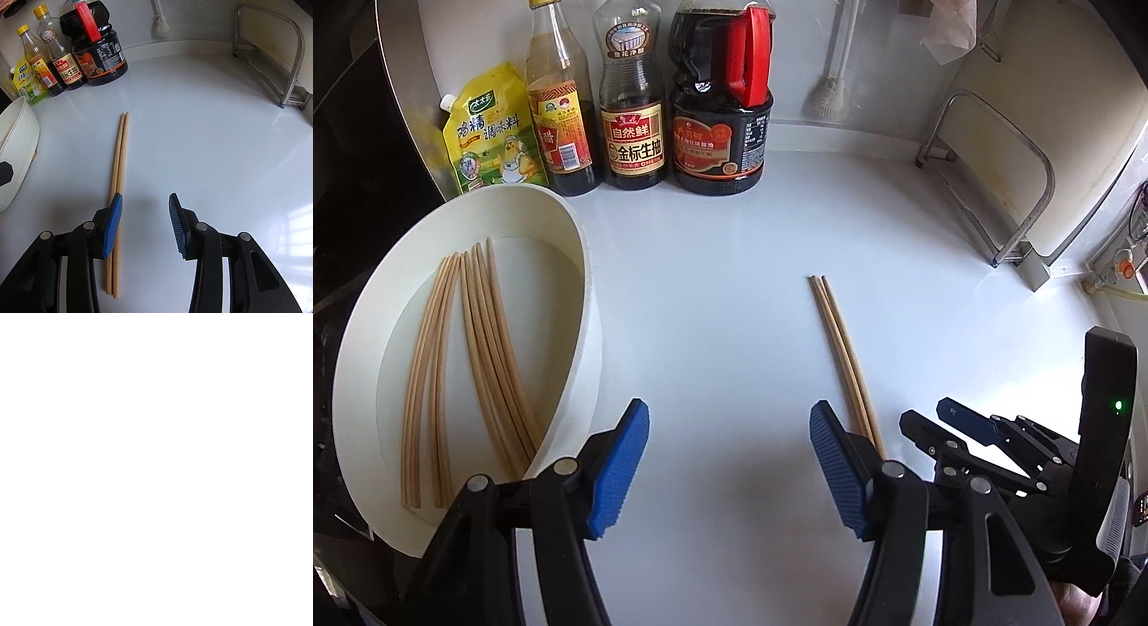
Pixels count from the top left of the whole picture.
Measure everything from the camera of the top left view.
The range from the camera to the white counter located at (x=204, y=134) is 17.8 centimetres.
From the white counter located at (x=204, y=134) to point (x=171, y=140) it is 4.3 centimetres.
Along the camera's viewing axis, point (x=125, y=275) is 10.8 centimetres out.
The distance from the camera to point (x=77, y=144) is 20.3 centimetres.
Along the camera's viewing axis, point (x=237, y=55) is 28.4 centimetres out.
